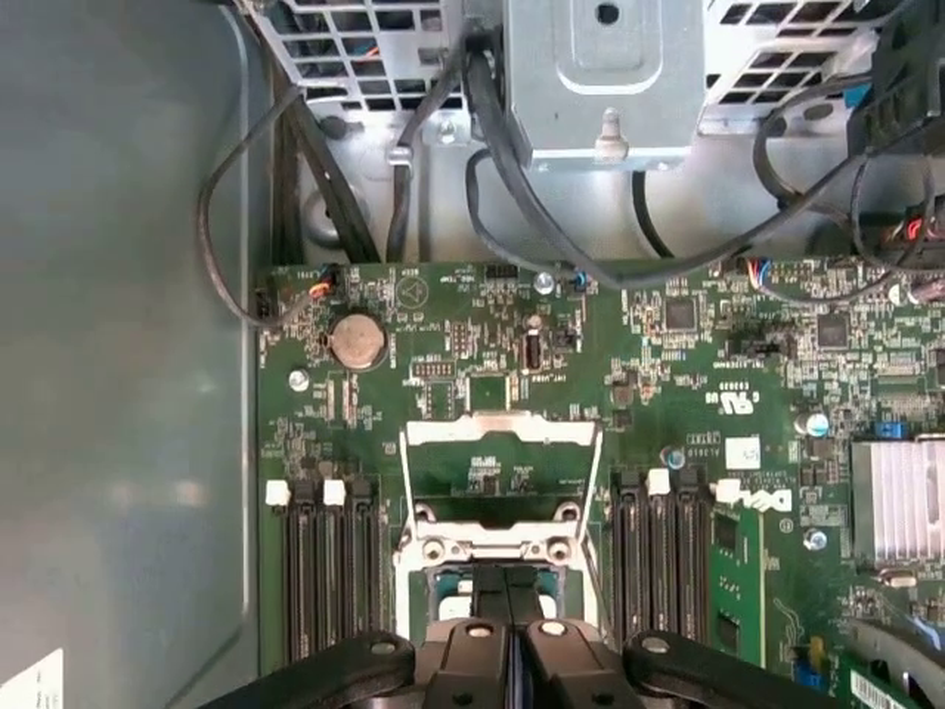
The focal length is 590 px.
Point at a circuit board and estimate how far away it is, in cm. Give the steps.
Pixel: (713, 384)
Endpoints: (260, 475), (867, 483)
Size in the image = √((867 − 260)² + (483 − 475)²) = 607 px
True size ≈ 22.7 cm
Depth = focal length × true size ÷ size in the image = 590 × 22.7 ÷ 607 = 22.1 cm
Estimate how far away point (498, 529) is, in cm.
21.3
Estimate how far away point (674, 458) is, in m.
0.215
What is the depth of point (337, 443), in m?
0.224
